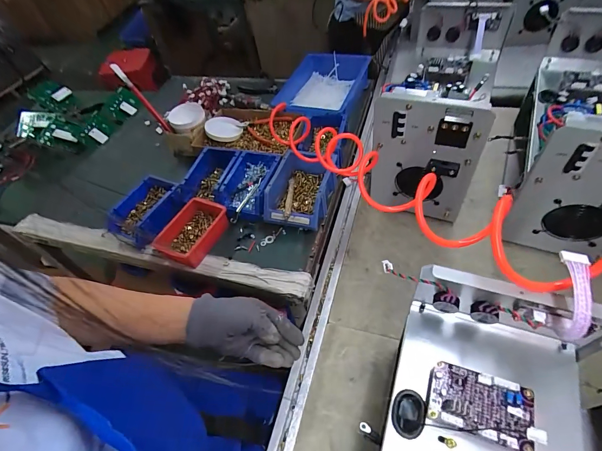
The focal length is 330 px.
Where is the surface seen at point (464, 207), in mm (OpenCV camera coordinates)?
(364, -40, 723)

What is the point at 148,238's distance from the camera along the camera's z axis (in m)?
0.698

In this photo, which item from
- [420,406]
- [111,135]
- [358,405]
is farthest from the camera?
[111,135]

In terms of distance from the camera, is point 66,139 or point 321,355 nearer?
point 321,355

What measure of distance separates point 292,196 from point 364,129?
31.2 centimetres

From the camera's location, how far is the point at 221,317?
0.406m

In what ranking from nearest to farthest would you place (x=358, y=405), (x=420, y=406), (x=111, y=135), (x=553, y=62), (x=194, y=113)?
(x=420, y=406) < (x=358, y=405) < (x=553, y=62) < (x=194, y=113) < (x=111, y=135)

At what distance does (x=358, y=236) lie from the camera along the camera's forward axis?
704 millimetres

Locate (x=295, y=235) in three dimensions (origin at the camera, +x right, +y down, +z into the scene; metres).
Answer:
(-0.011, 0.022, 0.705)

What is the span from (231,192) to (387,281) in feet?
1.343

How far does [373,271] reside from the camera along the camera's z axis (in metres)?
0.649

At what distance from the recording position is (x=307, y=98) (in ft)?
2.961

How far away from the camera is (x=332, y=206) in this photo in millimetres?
752

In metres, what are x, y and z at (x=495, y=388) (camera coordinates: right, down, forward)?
(0.200, 0.167, 0.334)

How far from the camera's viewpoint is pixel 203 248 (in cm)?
69.4

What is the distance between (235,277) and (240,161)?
0.923 ft

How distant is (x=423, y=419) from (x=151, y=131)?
3.438ft

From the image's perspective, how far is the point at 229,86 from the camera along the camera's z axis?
1.121 metres

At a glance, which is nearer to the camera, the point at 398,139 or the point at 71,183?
the point at 398,139

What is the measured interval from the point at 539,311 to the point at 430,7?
65.8cm

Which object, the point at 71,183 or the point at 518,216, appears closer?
the point at 518,216

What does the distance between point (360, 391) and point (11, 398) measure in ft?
1.513

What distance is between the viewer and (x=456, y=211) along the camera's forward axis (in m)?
0.649
